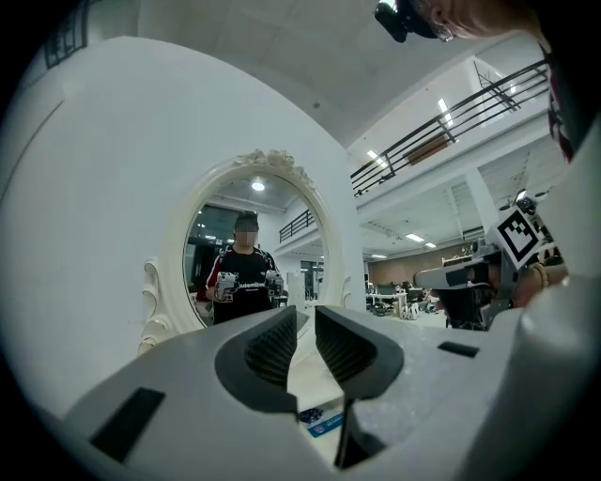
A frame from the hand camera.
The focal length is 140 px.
Prompt: Which is at a greater distance from the camera, pixel x=348, y=145 or pixel x=200, y=151?
Response: pixel x=348, y=145

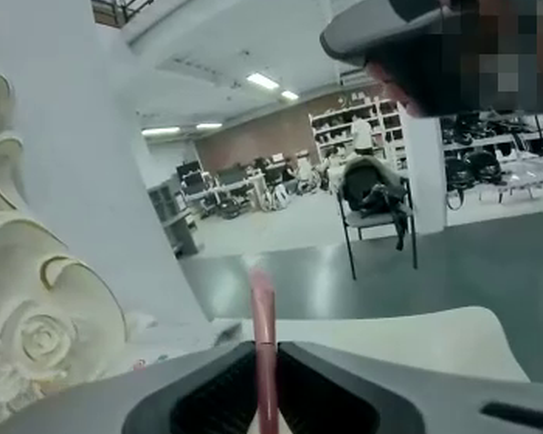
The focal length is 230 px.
Prompt: Which is at a greater distance from the camera, pixel x=312, y=275 or pixel x=134, y=189?
Response: pixel x=312, y=275

